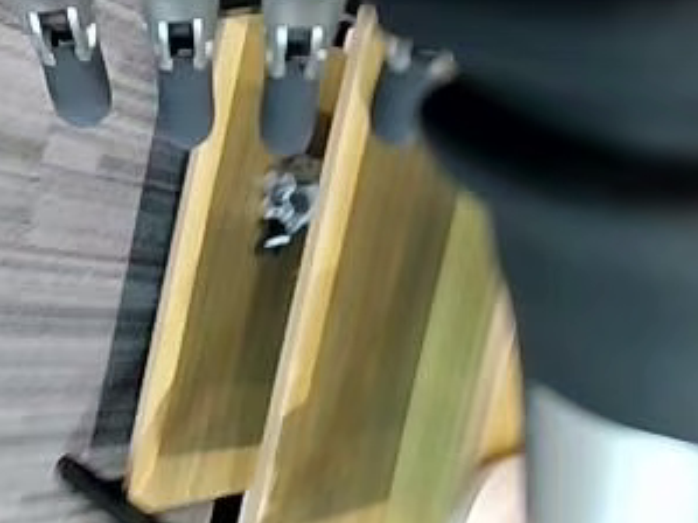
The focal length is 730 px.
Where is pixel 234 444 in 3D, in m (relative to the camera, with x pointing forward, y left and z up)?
(0.906, 0.144, -0.228)

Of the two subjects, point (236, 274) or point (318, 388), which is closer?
point (318, 388)

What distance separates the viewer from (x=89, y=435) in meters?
0.868

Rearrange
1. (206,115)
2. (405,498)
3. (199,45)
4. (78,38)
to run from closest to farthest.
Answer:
(78,38) < (199,45) < (206,115) < (405,498)

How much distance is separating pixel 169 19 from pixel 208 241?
2.154 ft

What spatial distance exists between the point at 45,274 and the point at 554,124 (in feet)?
2.598

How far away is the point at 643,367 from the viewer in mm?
63

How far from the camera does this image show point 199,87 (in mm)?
183

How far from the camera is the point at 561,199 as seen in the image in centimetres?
6.1

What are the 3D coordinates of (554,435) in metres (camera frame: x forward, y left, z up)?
(0.074, -0.020, -0.017)

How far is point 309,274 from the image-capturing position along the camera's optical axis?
67.9 cm

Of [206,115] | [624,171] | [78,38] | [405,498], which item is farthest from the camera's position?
[405,498]

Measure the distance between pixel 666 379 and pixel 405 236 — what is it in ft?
2.294

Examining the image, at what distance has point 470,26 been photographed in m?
0.063

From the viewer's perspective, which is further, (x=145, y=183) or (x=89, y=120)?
(x=145, y=183)

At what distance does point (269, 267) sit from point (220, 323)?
0.096 m

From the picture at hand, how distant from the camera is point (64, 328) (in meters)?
0.808

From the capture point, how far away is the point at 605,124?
0.193 ft

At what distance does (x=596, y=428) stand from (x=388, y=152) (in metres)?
0.654

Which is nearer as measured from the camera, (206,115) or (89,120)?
(89,120)

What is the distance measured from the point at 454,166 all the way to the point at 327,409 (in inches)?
26.19

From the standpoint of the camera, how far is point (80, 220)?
795 mm

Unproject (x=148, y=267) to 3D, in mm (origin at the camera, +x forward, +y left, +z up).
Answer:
(884, 249, -8)
